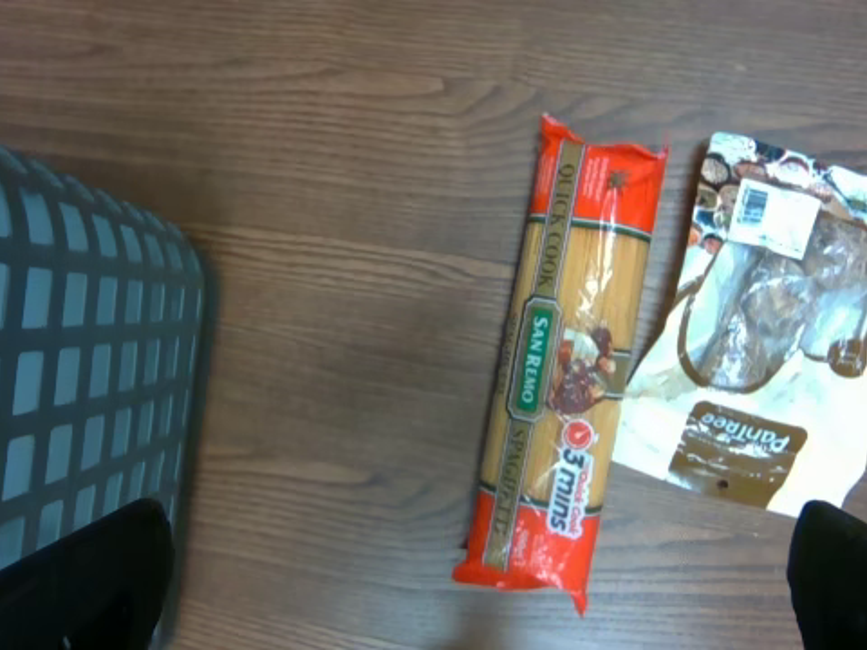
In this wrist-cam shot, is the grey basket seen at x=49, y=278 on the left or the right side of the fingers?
Left
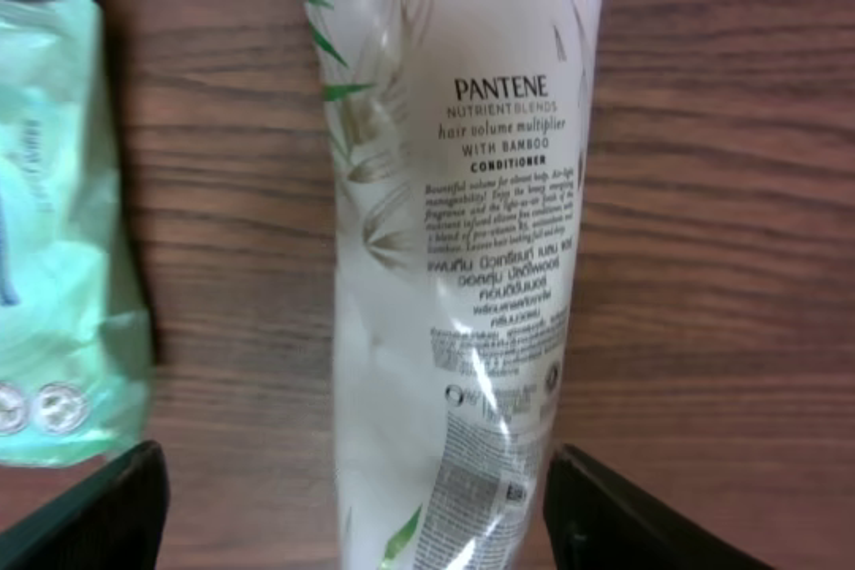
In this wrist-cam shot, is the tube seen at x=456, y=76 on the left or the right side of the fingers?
Right
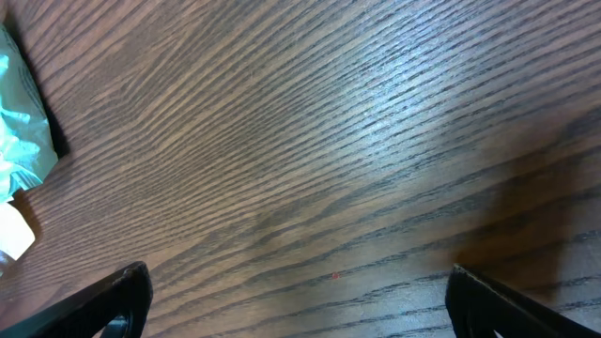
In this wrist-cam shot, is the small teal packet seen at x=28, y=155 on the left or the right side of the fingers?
Left
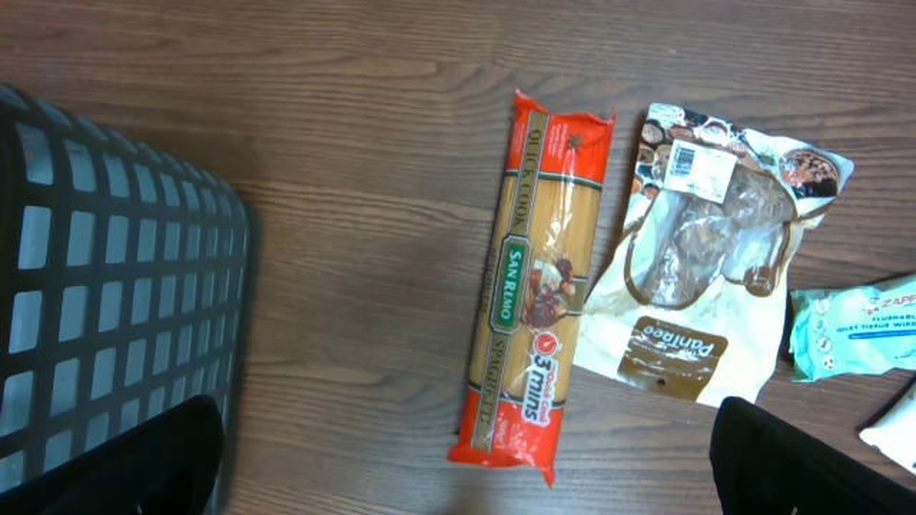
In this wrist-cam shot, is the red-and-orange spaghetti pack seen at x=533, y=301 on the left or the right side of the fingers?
Right
